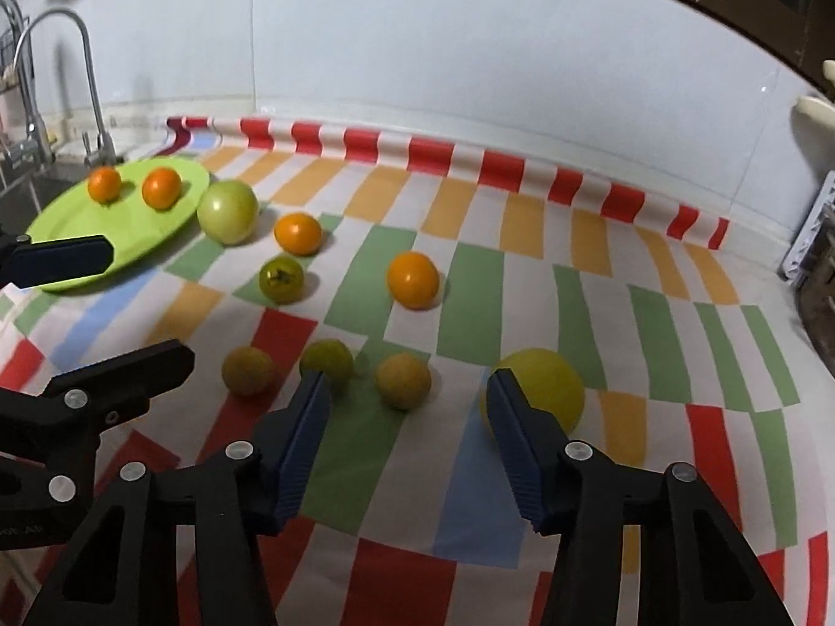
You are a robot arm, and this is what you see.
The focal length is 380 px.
Of the sink faucet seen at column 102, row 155 and the green fruit seen at column 332, row 358, is the sink faucet the one that isn't nearer the camera?

yes

At a constant speed, which of the sink faucet or the yellow-green fruit seen at column 403, row 375 would the camera reach later if heading straight for it?

the sink faucet

Would rotating the camera to the left push the sink faucet further from the centre of view?

no

Along the camera's left-right direction, which way would the yellow-green fruit seen at column 403, row 375 have to move to get farther from the sink faucet: right or left?

right

If the green plate seen at column 132, row 227 were shoved to the left across the picture, would it head toward the edge or the middle?

the edge

